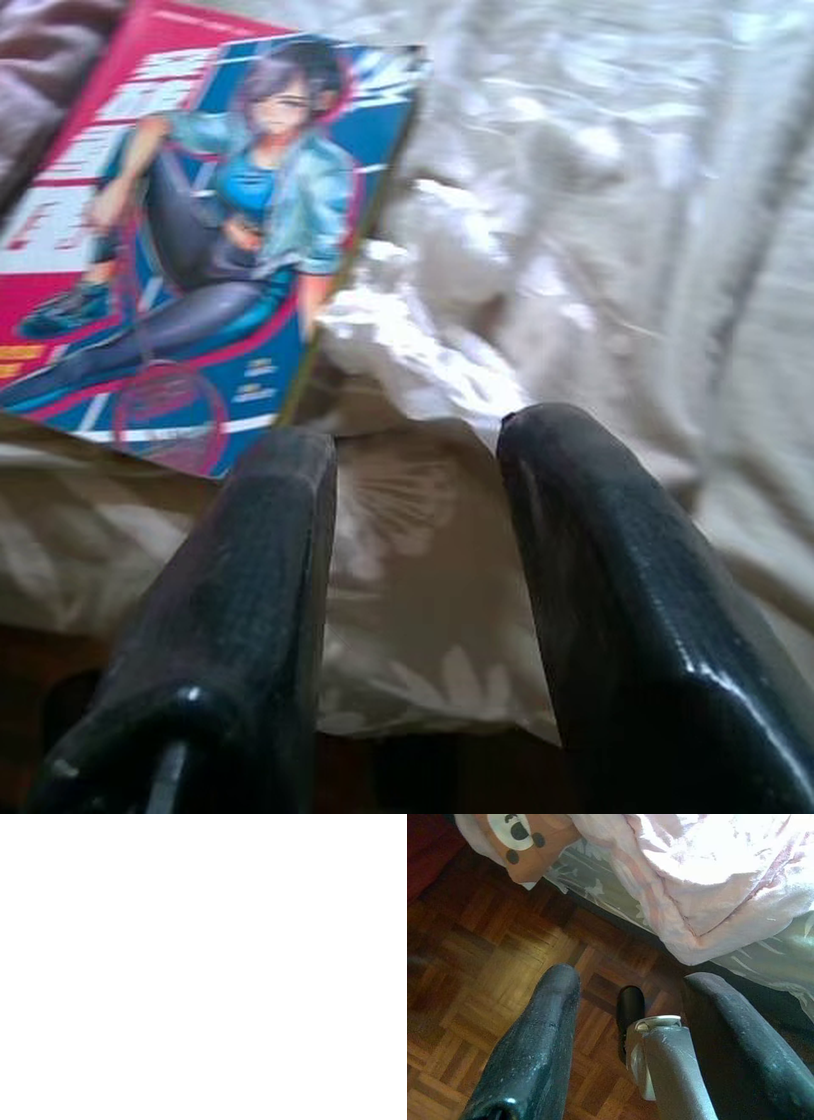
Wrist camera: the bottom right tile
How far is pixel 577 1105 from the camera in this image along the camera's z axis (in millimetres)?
682

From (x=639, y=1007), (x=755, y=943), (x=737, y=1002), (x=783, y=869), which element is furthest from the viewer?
(x=639, y=1007)

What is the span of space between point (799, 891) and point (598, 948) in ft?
1.633

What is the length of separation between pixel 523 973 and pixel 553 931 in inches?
5.45

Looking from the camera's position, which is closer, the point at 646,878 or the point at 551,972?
the point at 551,972

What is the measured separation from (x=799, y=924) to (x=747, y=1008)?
0.818 ft

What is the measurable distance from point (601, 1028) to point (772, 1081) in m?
0.649

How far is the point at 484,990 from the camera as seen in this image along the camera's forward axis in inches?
26.79

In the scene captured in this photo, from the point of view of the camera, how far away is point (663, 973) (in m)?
0.685

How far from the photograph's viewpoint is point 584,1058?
68.3 centimetres

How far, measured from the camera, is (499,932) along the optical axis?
26.76 inches

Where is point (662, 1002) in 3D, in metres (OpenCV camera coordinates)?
(0.134, 0.093, 0.686)

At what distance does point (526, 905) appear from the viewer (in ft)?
2.232

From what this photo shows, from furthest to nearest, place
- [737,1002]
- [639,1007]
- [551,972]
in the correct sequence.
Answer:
1. [639,1007]
2. [551,972]
3. [737,1002]

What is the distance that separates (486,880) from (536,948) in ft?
0.726

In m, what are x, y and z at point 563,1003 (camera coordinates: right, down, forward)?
(-0.014, 0.010, 0.073)

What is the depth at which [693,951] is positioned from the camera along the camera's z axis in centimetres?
30.9

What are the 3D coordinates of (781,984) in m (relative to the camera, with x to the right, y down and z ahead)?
(0.223, 0.022, 0.334)

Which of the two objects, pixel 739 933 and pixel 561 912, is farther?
pixel 561 912

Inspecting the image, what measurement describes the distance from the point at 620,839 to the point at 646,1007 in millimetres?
510

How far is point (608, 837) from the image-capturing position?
0.796ft

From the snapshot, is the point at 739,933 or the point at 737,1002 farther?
the point at 739,933

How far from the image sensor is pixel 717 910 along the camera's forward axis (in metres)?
0.261
